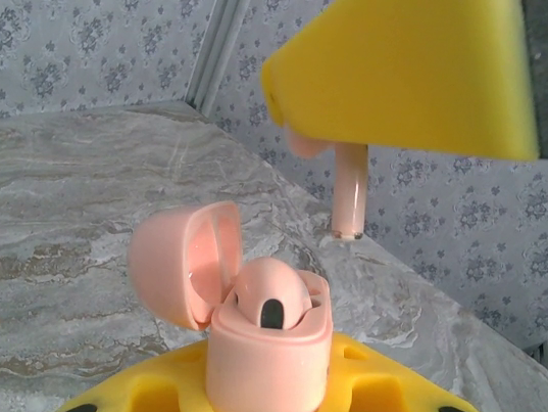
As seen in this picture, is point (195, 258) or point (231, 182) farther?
point (231, 182)

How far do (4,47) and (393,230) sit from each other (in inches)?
23.82

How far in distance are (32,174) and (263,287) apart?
1.453 ft

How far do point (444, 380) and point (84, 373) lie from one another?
373 millimetres

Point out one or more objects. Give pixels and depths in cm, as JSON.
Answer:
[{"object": "pink charging case", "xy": [269, 360], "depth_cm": 5.6}]

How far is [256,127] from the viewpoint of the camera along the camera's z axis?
763mm

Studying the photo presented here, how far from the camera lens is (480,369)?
0.490m

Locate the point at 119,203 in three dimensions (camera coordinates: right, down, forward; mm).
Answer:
(-174, -2, 443)

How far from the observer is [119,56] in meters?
0.594

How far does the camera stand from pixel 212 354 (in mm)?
60

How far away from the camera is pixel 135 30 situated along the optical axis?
0.589m

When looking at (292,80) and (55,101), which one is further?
(55,101)

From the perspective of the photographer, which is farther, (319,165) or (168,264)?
(319,165)

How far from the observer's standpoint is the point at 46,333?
0.963ft

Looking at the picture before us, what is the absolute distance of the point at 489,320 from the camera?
0.640 m

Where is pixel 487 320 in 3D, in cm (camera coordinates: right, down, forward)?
(33.6, 18.0, 64.2)

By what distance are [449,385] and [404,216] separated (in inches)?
11.16

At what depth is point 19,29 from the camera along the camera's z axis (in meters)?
0.450
